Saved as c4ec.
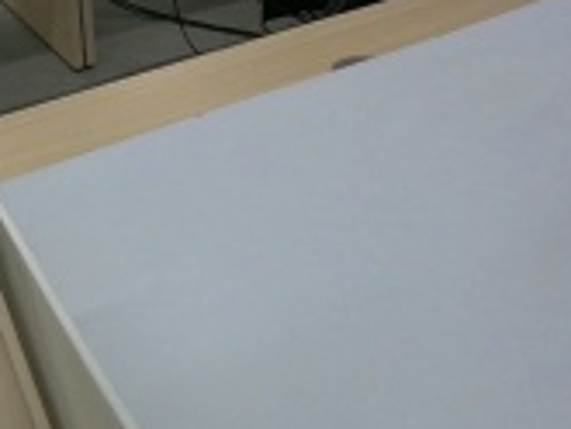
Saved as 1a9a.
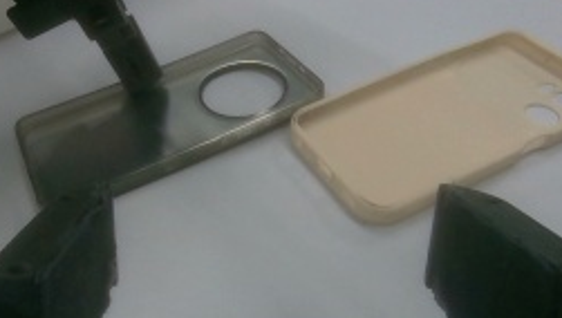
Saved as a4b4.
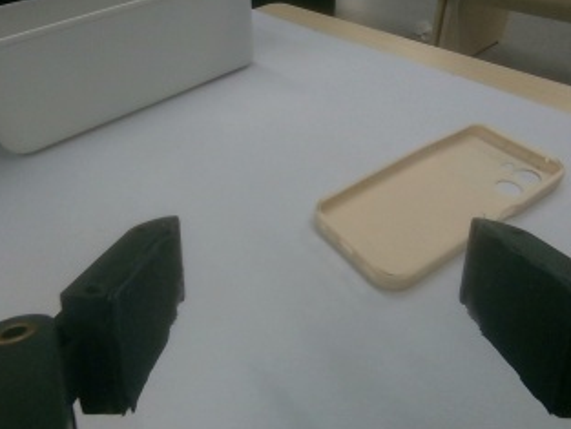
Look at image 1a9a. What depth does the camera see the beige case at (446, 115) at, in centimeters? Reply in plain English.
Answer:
28.1 centimetres.
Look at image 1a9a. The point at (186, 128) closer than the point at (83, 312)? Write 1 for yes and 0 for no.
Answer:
0
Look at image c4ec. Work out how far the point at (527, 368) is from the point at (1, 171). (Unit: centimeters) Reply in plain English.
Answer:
30.6 centimetres
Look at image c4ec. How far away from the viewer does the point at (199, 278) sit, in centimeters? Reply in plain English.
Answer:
It's roughly 35.0 centimetres from the lens.
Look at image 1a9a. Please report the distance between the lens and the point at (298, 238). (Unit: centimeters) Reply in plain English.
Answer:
Its depth is about 22.3 centimetres.
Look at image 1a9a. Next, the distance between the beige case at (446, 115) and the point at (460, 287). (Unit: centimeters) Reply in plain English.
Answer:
They're about 20.3 centimetres apart.
